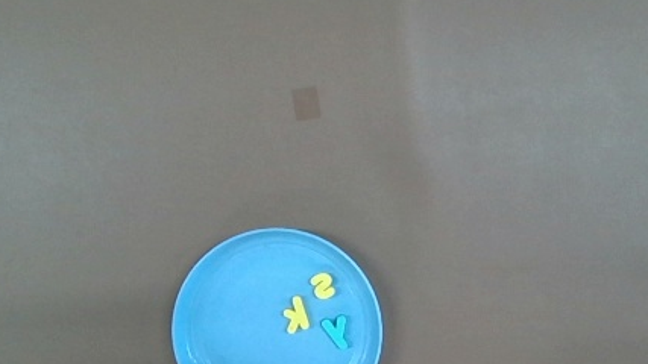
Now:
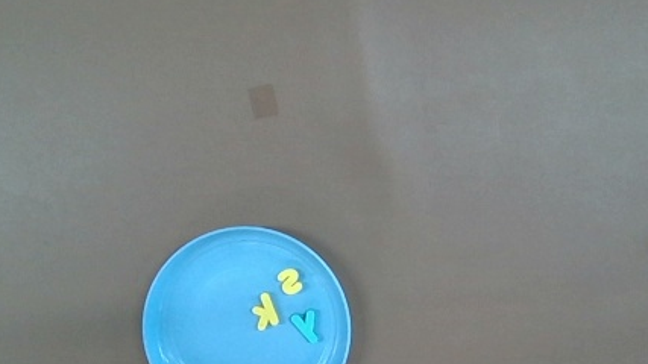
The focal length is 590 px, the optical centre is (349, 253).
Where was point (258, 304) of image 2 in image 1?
[290, 307]
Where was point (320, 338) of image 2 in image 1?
[350, 345]
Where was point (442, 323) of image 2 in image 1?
[472, 336]
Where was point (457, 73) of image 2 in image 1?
[502, 86]
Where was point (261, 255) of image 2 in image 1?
[296, 258]
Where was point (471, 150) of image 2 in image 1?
[511, 164]
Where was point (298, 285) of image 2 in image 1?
[330, 290]
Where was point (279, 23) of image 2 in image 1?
[327, 26]
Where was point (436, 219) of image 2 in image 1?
[472, 231]
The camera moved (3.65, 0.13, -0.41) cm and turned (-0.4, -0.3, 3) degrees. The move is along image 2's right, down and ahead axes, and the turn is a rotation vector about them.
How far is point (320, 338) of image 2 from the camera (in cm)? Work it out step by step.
Match in image 1: (350, 345)
Lens distortion: small
With the camera's turn undone = (350, 345) rotated by (0.4, 0.3, -3) degrees = (358, 341)
Shift in x = 358 - 320 = 38 px
Pixels from centre = 358 - 349 = 9 px
Depth = (focal length · move right - pixels from centre · move ahead) / shift = (590 · 3.65 - 9 · (-0.41)) / 38 = (2153.5 - (-3.69)) / 38 = 2157.19 / 38 = 56.8 cm
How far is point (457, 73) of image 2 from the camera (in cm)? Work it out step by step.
Match in image 1: (502, 86)
Lens distortion: small
With the camera's turn undone = (502, 86) rotated by (0.4, 0.3, -3) degrees = (497, 73)
Shift in x = 497 - 457 = 40 px
Pixels from centre = 497 - 349 = 148 px
Depth = (focal length · move right - pixels from centre · move ahead) / shift = (590 · 3.65 - 148 · (-0.41)) / 40 = (2153.5 - (-60.68)) / 40 = 2214.18 / 40 = 55.4 cm
